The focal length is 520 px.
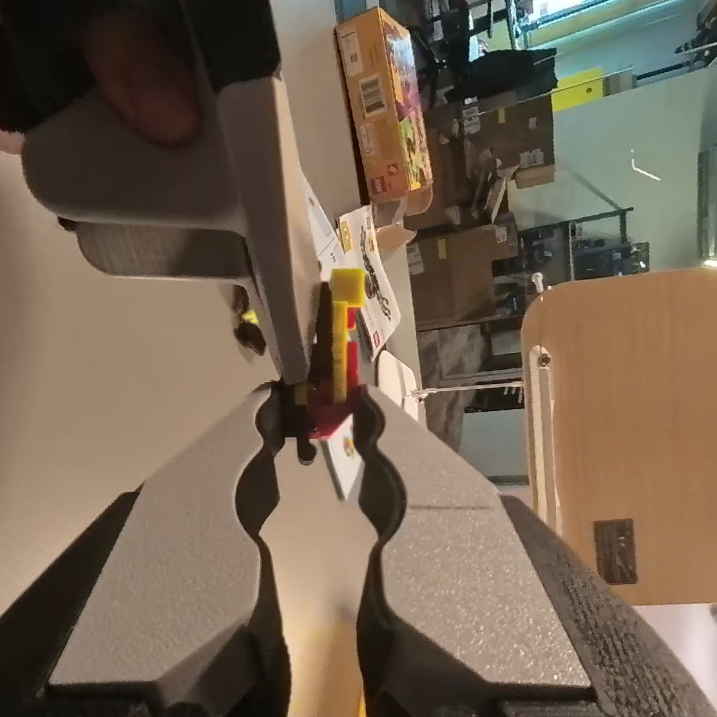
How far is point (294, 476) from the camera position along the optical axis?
14.29 inches

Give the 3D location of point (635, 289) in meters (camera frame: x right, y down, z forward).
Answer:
(0.273, -0.059, 0.554)

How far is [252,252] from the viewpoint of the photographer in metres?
0.12

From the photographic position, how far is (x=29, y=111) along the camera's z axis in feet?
0.41

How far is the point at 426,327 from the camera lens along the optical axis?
2995 millimetres

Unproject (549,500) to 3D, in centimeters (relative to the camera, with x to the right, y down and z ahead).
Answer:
(19.4, 15.2, 52.8)

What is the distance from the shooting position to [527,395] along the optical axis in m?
0.55

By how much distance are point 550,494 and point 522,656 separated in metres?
0.51

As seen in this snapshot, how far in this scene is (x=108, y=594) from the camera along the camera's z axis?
0.07m

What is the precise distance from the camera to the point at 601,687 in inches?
2.35

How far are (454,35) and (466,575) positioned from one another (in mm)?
4644

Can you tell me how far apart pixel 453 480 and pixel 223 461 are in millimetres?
45

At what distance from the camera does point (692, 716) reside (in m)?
0.06

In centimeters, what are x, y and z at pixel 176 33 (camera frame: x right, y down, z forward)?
(-3.9, -6.6, 11.9)

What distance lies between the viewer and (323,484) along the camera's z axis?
40.7 centimetres
